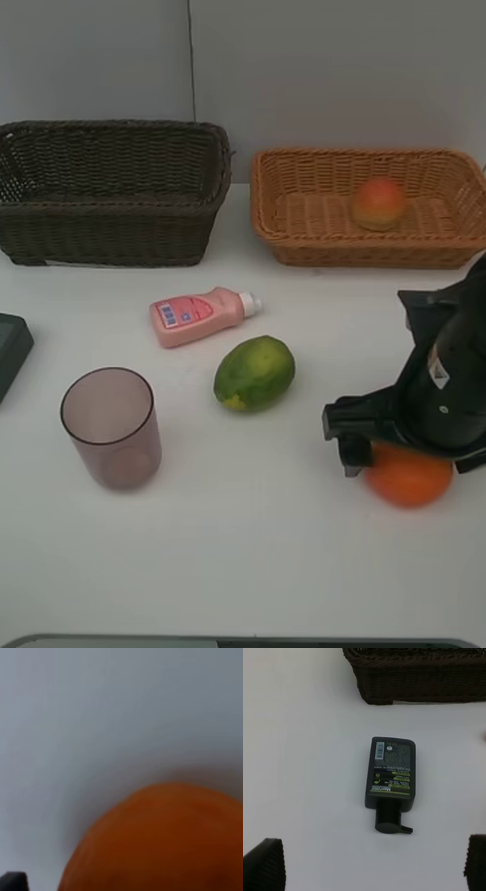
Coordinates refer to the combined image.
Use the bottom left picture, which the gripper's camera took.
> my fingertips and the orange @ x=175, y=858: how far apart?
I estimate 28 millimetres.
